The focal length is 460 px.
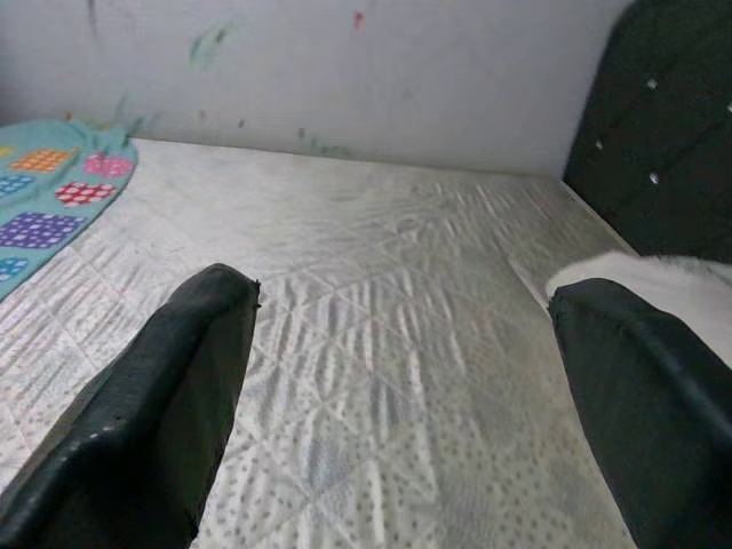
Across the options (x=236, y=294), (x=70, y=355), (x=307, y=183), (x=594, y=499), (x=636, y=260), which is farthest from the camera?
(x=307, y=183)

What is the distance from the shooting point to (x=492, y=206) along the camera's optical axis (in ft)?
3.949

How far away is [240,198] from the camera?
1092 millimetres

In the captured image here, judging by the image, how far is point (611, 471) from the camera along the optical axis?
81 millimetres

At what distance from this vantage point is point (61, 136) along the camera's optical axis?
4.105ft

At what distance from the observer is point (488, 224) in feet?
3.646

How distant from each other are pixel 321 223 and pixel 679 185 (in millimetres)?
743

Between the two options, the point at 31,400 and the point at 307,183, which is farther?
the point at 307,183

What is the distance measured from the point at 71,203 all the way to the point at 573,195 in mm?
1258

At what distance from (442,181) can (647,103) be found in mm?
516

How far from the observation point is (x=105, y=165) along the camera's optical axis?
1156 millimetres

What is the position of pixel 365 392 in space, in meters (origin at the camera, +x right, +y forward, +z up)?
(-0.002, 0.625, -0.163)

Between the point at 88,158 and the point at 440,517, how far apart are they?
1.168m

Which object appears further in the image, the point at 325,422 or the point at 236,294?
the point at 325,422

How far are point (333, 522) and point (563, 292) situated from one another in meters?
0.456

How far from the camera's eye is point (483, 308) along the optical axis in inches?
32.52

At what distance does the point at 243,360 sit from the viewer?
9.5cm

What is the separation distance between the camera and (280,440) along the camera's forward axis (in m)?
0.549

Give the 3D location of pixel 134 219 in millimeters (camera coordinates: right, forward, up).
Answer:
(-481, 961, 109)

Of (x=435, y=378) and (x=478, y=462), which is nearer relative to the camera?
(x=478, y=462)

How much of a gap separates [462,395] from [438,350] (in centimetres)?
9.1

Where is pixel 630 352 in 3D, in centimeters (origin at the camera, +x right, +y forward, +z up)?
(4.3, 7.5, -1.3)

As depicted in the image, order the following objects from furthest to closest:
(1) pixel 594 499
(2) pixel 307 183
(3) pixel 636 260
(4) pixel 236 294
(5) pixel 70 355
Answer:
1. (2) pixel 307 183
2. (3) pixel 636 260
3. (5) pixel 70 355
4. (1) pixel 594 499
5. (4) pixel 236 294
